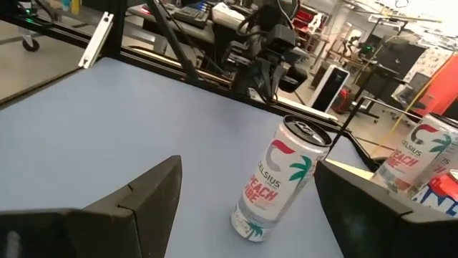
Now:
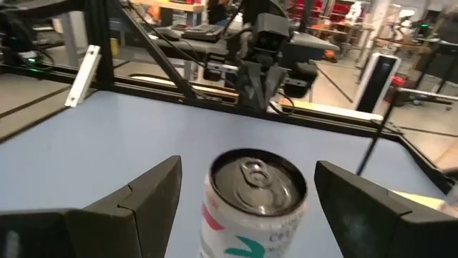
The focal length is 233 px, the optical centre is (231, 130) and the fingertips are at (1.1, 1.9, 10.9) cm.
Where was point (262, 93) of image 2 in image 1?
[270, 85]
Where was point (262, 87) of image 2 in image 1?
[270, 80]
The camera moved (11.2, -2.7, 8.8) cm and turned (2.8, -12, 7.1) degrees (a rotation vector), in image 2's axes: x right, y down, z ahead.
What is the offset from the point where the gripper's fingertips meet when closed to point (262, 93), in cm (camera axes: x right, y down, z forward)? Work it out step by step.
Match in image 1: (270, 85)
Lens distortion: small
Without the rotation = (270, 85) rotated by (-2.8, 12, -7.1) degrees = (316, 87)
Disparity in x = 316 - 262 = 54 px
Pixels from centre = 316 - 231 = 85 px
Depth = (focal length × move right - pixels from centre × move ahead) / disparity = (233 × 11.2 - 85 × 8.8) / 54 = (2609.6 - 748) / 54 = 1861.6 / 54 = 34.5 cm
Right of the camera = (x - centre x) × depth / focal length = (262 - 231) × 34.5 / 233 = 4.6 cm
Down from the camera = (y - centre y) × depth / focal length = (93 - 130) × 34.5 / 233 = -5.5 cm
Offset = (right, down, depth) - fingertips = (4.6, -5.5, 34.5) - (1.1, 1.9, 10.9) = (3.5, -7.4, 23.6) cm
Between the fingers? no
